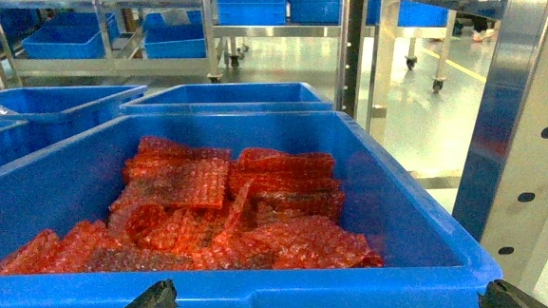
From the fingertips, the distance to the steel rack post at x=532, y=159 comes to 230 mm.
